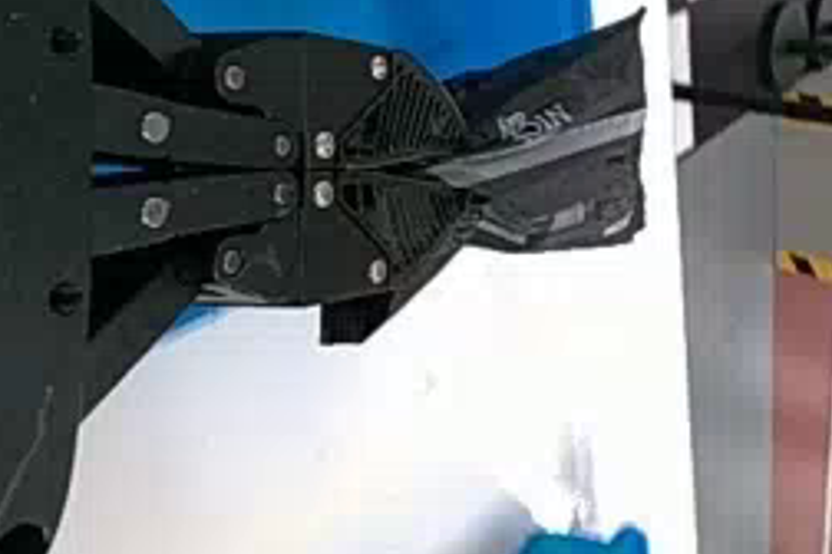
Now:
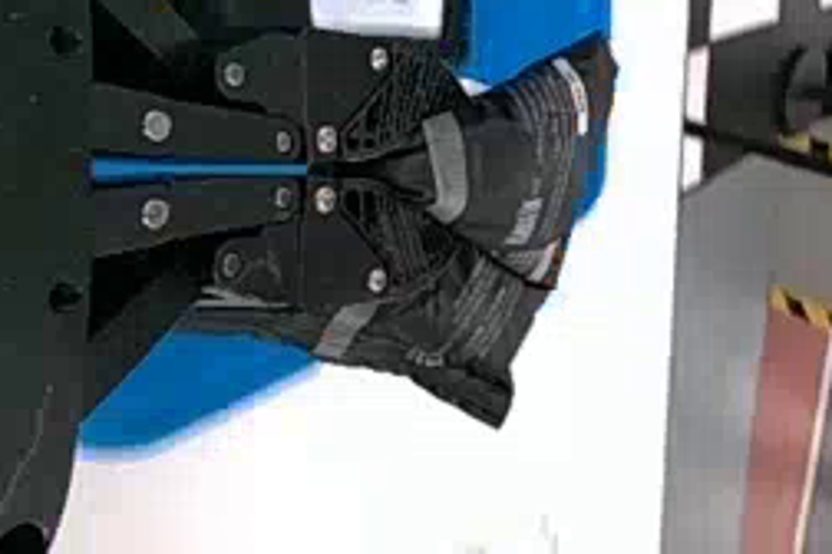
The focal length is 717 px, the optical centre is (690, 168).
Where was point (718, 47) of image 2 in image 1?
[697, 8]
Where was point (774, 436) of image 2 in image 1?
[793, 398]
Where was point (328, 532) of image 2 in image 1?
[353, 470]
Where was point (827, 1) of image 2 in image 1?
out of view
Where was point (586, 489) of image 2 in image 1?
[613, 426]
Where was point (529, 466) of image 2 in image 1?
[553, 402]
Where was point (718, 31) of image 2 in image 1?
out of view
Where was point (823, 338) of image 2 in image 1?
out of view
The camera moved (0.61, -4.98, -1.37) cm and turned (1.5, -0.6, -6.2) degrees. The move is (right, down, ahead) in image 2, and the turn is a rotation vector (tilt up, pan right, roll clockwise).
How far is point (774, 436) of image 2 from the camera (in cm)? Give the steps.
Match in image 1: (793, 398)
Lens distortion: small
Corrected for the turn = (793, 398) rotated by (-1.5, 0.6, 6.2) degrees = (775, 430)
Shift in y = 430 - 436 = -6 px, too small to triangulate
Estimated depth ≈ 344.8 cm
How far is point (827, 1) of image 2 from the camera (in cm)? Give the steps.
Match in image 1: out of view, so can't triangulate
Estimated depth ≈ 262.4 cm
